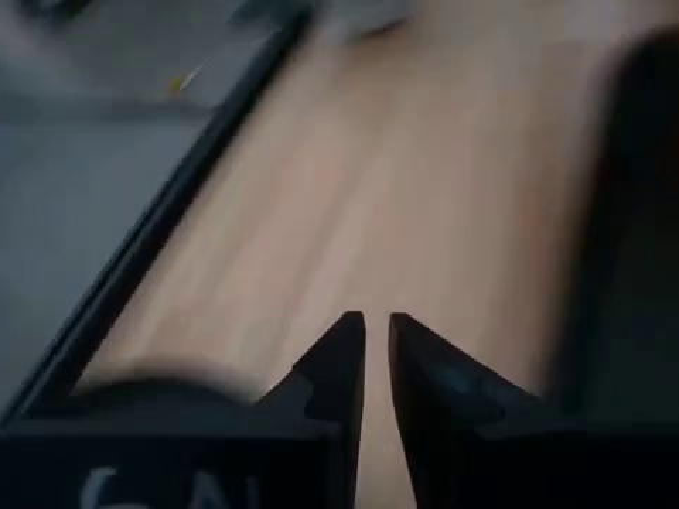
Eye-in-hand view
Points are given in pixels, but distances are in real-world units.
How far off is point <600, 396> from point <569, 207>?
Around 0.117 metres, point to point.
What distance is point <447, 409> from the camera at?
0.068 metres from the camera.
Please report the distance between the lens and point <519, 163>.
About 0.306 metres from the camera.
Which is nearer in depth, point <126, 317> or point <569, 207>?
Point <569, 207>, it seems.
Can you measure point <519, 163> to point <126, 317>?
0.292 metres or so.
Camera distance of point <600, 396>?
About 0.209 metres.
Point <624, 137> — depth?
I'd say 0.290 metres.
